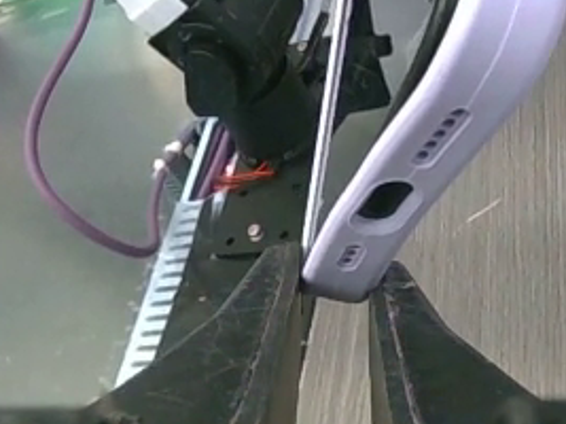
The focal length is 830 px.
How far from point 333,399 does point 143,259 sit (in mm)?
197

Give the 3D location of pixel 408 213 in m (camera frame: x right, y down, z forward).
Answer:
(0.017, 0.000, 0.113)

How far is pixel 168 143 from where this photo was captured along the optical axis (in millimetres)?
661

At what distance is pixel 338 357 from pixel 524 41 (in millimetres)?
392

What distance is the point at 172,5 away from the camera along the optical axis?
0.470m

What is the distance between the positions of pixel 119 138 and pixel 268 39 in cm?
24.0

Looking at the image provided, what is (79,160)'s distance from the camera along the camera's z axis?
70.0 cm

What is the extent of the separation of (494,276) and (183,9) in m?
0.230

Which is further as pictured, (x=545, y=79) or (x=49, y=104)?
(x=49, y=104)

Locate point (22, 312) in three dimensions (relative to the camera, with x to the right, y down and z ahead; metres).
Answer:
(-0.185, 0.071, 0.612)

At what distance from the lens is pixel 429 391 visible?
0.085 m

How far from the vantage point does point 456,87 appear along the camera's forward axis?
0.093 m

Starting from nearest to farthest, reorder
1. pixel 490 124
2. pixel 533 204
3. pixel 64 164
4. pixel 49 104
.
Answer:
1. pixel 490 124
2. pixel 533 204
3. pixel 64 164
4. pixel 49 104

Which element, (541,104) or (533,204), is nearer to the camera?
(533,204)

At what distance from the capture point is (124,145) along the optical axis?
688 mm

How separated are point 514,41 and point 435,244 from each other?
40.3 centimetres

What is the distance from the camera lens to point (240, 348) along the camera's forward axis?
3.91 inches

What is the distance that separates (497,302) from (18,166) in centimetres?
45.9

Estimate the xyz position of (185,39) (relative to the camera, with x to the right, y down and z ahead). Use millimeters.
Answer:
(-56, -101, 486)

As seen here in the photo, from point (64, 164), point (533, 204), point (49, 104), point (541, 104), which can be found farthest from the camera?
point (49, 104)

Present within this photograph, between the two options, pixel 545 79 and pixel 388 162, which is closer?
pixel 388 162

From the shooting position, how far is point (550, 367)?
406mm

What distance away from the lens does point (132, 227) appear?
2.022 ft
